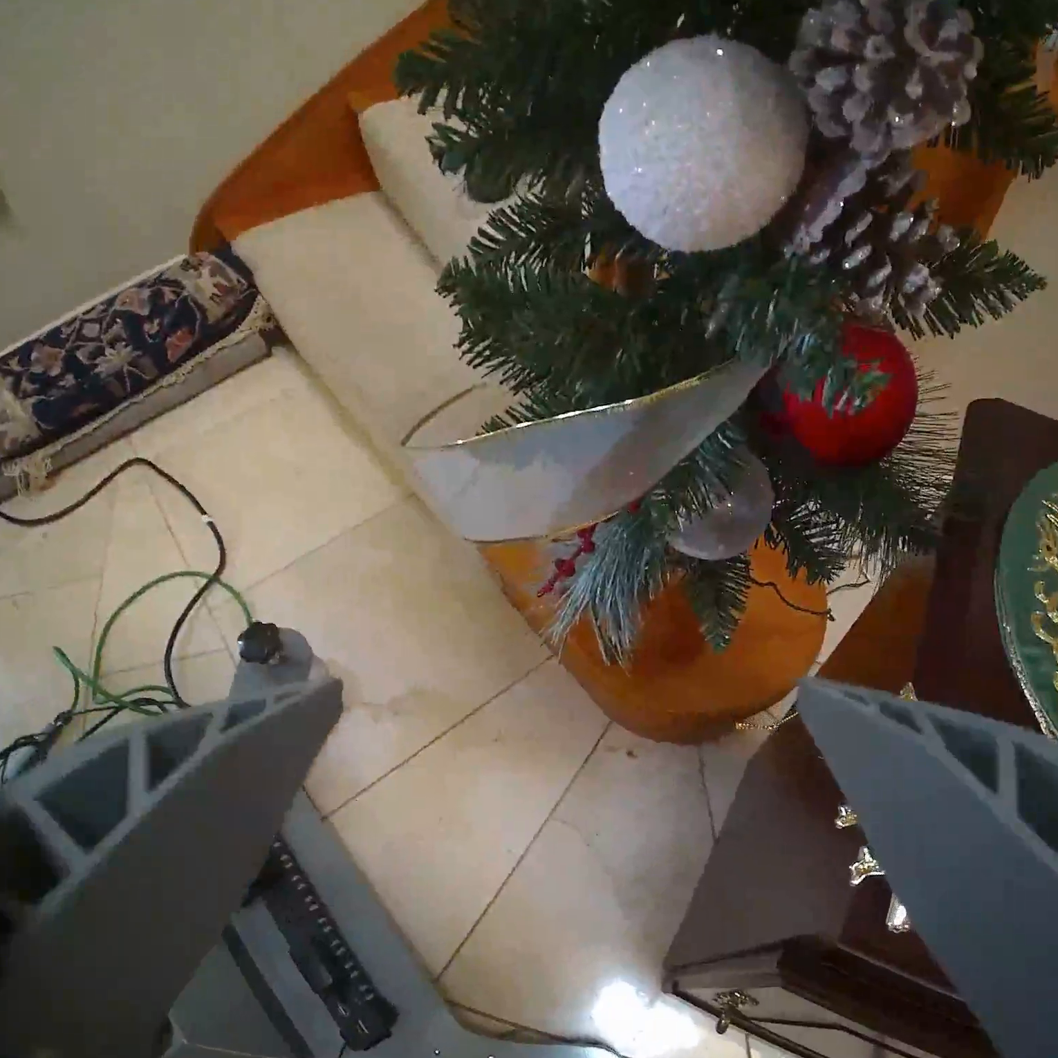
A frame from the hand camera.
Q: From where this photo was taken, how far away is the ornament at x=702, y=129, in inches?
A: 8 inches.
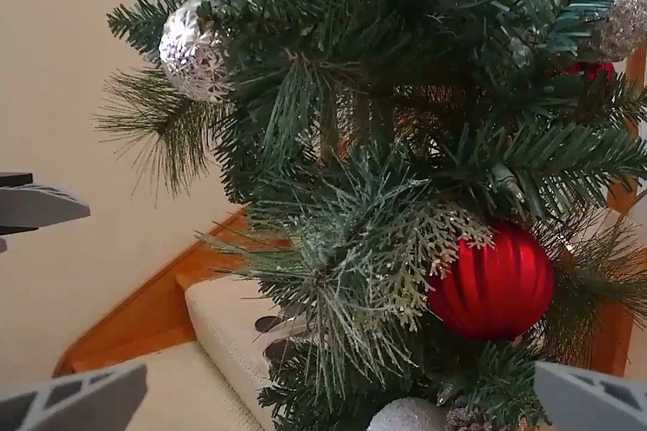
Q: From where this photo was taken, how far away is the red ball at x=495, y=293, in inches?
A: 12 inches.
